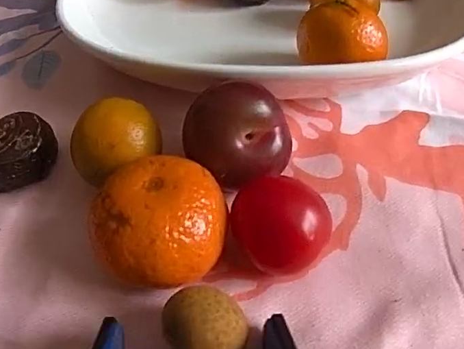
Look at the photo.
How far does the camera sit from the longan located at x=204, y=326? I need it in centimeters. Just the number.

11.0

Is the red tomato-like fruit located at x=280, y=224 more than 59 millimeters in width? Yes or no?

no

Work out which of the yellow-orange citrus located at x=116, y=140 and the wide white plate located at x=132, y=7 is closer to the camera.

yellow-orange citrus

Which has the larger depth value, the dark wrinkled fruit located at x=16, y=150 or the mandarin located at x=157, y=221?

dark wrinkled fruit

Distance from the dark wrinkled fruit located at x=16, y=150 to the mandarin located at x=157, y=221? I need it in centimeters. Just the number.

8.7

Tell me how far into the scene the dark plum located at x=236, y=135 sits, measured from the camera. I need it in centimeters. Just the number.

13.5

